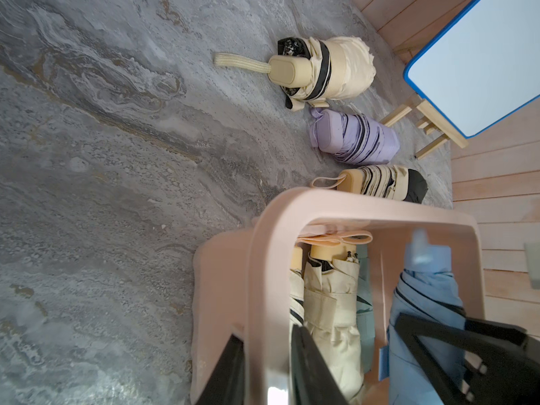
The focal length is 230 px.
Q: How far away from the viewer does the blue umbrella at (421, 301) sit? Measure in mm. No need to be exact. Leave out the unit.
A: 185
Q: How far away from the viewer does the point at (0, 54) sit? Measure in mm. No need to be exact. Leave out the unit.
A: 143
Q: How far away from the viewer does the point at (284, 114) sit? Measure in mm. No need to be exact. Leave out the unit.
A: 283
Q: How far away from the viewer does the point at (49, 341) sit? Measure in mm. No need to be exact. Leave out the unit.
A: 142
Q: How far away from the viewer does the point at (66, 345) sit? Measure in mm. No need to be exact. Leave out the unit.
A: 146
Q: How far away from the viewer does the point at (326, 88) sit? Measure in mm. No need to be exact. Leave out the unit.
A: 276
